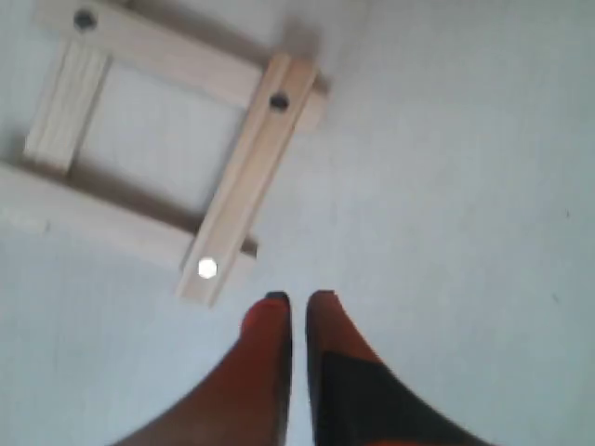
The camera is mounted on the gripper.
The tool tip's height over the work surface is 7cm.
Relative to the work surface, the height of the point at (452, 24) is 0cm.
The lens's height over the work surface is 18cm.
